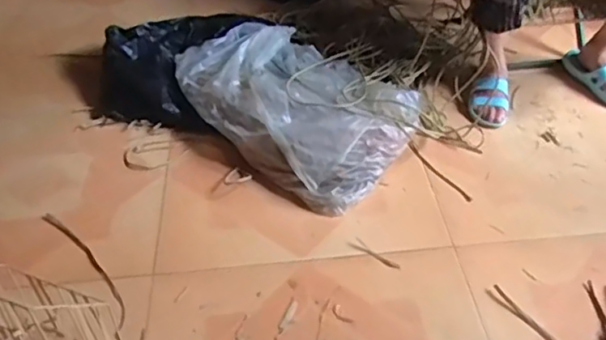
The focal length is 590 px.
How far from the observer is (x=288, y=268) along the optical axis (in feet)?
3.73

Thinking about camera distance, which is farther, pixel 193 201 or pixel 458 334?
pixel 193 201

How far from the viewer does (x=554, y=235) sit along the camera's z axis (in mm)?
1185

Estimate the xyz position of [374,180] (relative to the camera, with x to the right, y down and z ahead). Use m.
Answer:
(0.155, 0.024, 1.274)

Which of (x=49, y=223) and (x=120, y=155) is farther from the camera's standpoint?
(x=120, y=155)

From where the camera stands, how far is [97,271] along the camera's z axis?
1139mm

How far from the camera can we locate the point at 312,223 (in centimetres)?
121.5

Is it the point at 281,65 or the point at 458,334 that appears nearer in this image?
the point at 458,334

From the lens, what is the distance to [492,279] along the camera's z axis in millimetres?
1098

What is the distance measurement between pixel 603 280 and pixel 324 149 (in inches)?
23.39

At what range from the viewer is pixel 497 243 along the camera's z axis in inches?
46.05

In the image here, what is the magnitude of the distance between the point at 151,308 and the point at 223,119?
1.582 feet

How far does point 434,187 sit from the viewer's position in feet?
4.22

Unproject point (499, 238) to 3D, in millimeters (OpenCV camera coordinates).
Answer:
(394, 137, 1178)

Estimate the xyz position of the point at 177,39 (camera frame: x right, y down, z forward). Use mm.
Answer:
(-356, -372, 1671)

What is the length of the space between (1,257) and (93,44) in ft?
2.55

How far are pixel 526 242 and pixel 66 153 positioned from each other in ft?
3.47

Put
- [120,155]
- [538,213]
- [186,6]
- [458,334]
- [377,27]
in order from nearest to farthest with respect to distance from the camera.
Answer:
[458,334], [538,213], [120,155], [377,27], [186,6]

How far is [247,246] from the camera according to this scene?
1.17m

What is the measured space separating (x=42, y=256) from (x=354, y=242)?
621 millimetres

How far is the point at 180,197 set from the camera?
1.29 metres

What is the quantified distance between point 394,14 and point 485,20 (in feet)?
1.53

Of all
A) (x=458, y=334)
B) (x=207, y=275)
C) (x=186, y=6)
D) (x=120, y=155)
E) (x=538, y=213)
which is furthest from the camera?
(x=186, y=6)
